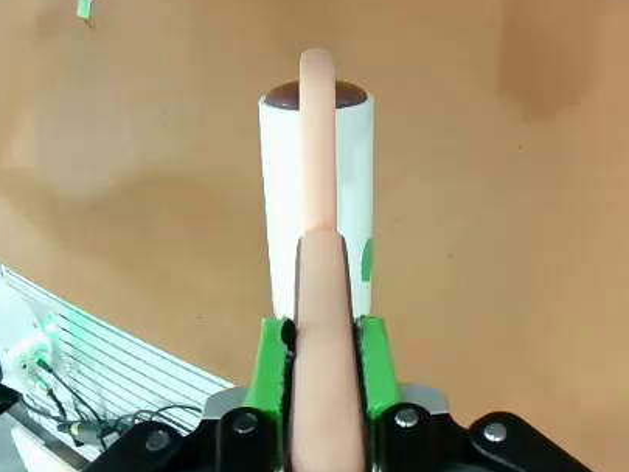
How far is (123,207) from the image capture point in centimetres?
60.2

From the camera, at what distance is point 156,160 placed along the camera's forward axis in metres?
0.55

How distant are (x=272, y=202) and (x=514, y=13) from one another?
245 mm

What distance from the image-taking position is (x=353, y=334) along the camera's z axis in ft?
0.50

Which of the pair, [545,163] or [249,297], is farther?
[249,297]

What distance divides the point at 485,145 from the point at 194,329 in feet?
1.25

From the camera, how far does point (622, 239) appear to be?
1.169 ft

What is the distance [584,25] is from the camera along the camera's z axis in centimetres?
32.0

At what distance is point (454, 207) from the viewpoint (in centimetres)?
41.3

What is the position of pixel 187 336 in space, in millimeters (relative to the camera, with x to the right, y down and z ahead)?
(-145, 114, 626)

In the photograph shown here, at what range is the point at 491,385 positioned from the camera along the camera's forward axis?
0.45 metres

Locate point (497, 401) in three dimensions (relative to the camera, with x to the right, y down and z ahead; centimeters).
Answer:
(15.5, 14.2, 45.2)

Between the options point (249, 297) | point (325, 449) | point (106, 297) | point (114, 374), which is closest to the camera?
point (325, 449)

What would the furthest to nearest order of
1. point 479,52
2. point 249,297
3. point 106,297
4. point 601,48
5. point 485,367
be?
point 106,297, point 249,297, point 485,367, point 479,52, point 601,48

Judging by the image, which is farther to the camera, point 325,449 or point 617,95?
point 617,95

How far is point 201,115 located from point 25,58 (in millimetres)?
294

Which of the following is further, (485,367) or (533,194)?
(485,367)

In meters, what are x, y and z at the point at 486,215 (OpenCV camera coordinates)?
(0.126, -0.015, 0.403)

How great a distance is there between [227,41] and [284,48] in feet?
0.19

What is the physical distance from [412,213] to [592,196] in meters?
0.14

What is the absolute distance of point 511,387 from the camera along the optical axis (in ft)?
1.45

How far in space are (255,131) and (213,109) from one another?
1.90 inches

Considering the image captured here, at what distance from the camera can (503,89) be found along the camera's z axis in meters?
0.36
